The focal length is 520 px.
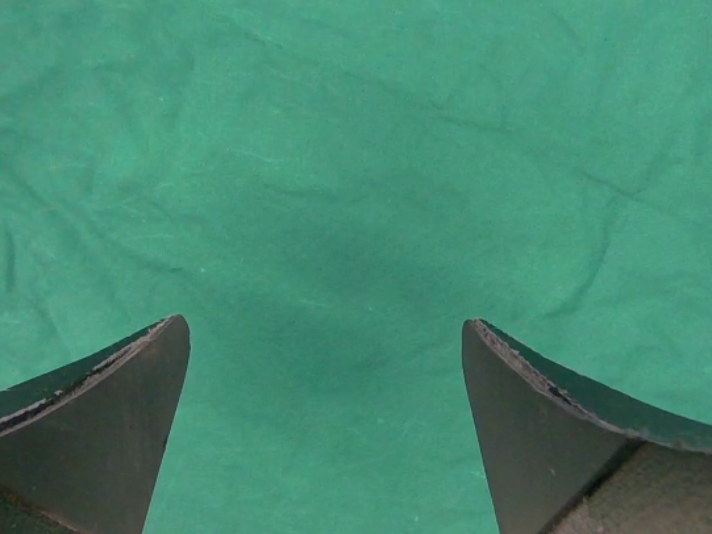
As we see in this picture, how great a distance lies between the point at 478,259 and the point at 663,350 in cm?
12.4

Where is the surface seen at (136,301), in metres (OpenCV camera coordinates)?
(-0.119, 0.019, 0.276)

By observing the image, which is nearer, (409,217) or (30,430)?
(30,430)

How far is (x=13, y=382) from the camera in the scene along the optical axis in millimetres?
277

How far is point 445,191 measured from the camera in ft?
0.917

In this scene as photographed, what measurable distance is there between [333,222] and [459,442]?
14.7 cm

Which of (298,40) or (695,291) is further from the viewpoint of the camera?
(695,291)

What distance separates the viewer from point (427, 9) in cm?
26.6

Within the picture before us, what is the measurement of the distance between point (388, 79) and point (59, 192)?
182 mm

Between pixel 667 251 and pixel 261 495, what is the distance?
10.64 inches

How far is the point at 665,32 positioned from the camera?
0.276m

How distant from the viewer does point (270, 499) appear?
11.73 inches

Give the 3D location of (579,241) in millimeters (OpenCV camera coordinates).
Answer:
(124, -14, 288)

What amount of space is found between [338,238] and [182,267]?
0.280 feet

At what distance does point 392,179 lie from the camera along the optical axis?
0.277m

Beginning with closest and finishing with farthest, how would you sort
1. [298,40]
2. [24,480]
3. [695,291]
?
1. [24,480]
2. [298,40]
3. [695,291]

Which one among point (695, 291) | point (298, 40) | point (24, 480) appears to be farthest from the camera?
point (695, 291)

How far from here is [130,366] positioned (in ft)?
0.356

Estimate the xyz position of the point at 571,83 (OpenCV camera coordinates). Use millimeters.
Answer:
(115, -98, 276)

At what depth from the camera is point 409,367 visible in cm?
29.2

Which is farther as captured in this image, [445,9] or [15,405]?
[445,9]

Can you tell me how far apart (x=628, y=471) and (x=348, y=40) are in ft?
0.817

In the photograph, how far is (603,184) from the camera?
0.285m
